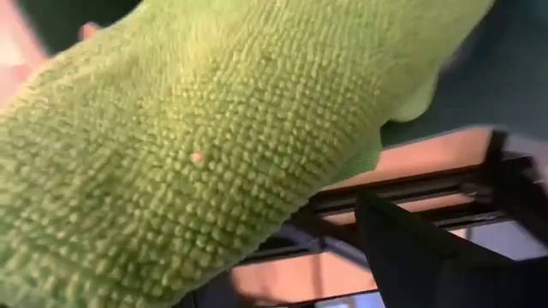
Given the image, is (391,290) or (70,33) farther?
(70,33)

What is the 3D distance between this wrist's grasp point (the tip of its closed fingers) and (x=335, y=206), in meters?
0.20

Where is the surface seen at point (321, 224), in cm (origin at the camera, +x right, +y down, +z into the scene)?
(4.2, 6.3, 25.6)

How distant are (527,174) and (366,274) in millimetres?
217

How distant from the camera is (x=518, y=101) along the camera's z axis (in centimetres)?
17.8

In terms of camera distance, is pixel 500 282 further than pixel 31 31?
No

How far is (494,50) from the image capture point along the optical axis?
20.0 centimetres

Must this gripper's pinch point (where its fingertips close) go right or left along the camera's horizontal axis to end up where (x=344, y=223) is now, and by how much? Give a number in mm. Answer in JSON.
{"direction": "right", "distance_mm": 66}

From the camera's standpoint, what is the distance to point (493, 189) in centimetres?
27.0

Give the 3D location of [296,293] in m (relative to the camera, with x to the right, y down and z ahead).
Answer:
(0.029, 0.190, 0.381)

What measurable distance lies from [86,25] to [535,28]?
0.31 m

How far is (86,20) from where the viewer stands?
0.679 ft

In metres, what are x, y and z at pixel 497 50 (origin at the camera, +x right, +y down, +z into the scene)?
(0.160, -0.076, 0.198)

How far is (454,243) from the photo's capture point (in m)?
0.07

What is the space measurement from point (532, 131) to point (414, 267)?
165mm

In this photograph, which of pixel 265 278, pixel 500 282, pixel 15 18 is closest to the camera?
pixel 500 282

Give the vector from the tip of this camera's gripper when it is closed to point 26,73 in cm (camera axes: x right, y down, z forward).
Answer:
(-21.0, -8.6, 11.1)

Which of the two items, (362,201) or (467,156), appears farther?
(467,156)

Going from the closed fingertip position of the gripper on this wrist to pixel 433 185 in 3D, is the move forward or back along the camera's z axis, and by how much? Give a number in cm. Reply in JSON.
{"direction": "forward", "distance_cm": 18.9}

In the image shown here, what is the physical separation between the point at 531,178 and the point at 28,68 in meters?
0.44

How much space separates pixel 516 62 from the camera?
7.27 inches

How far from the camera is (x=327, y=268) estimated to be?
36.1cm

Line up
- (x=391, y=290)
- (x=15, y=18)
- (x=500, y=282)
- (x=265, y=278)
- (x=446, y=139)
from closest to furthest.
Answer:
(x=500, y=282)
(x=391, y=290)
(x=15, y=18)
(x=446, y=139)
(x=265, y=278)

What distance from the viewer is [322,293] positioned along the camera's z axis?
38.7 centimetres

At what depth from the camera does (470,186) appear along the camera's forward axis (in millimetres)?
289

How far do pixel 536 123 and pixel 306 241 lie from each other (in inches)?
7.37

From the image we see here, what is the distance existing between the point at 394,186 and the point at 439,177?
0.05m
